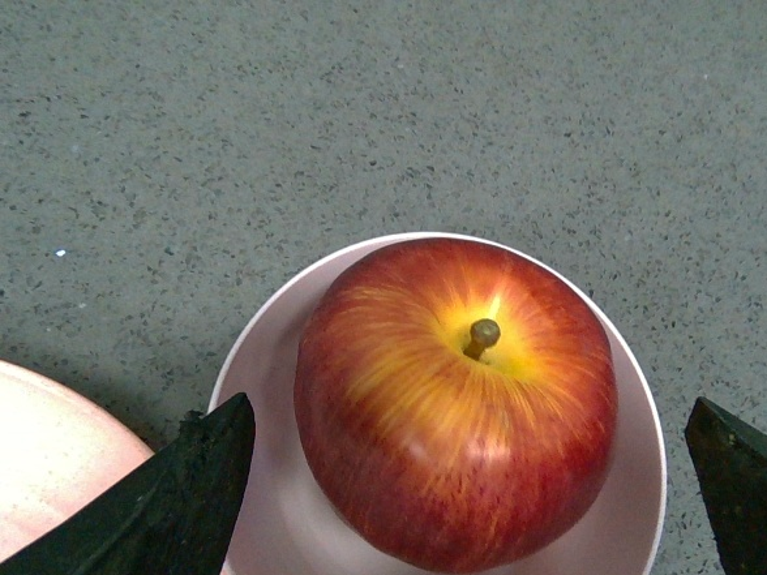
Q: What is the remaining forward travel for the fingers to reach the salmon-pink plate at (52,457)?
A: 1.0in.
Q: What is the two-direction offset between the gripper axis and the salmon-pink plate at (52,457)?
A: Left by 4.3in, down by 1.4in.
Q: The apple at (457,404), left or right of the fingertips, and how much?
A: Left by 0.1in.
